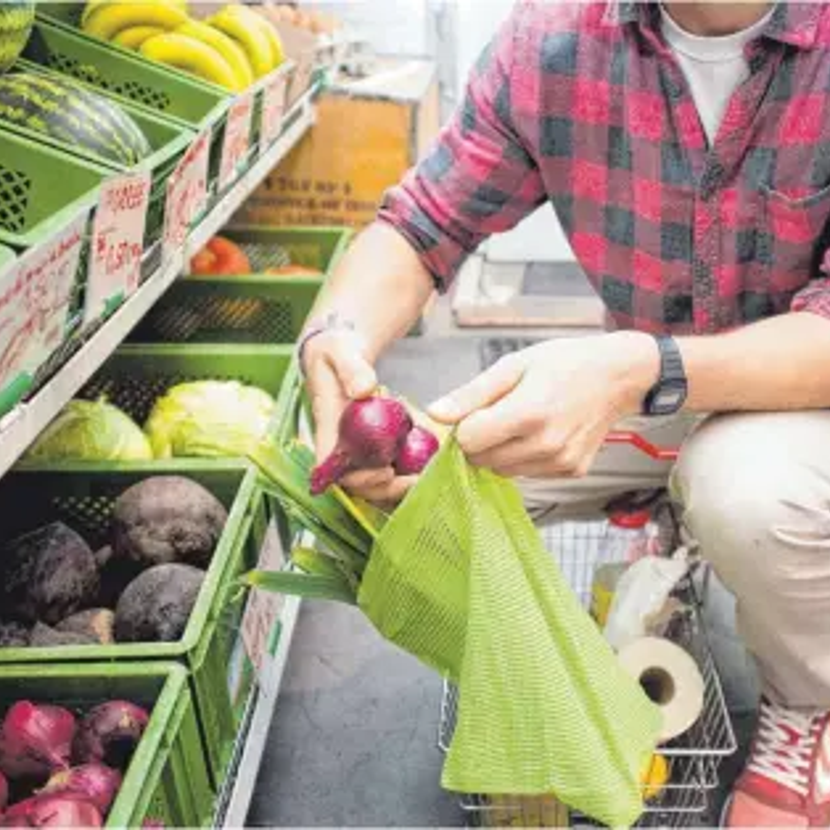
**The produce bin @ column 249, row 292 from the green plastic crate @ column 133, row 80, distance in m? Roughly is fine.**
The vector from the produce bin @ column 249, row 292 to the green plastic crate @ column 133, row 80 has a length of 0.5 metres.

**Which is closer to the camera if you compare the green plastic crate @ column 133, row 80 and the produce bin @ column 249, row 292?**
Out of the green plastic crate @ column 133, row 80 and the produce bin @ column 249, row 292, closest to the camera is the green plastic crate.

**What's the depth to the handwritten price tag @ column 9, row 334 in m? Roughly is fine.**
Seen from the camera, the handwritten price tag @ column 9, row 334 lies at a depth of 1.6 metres.

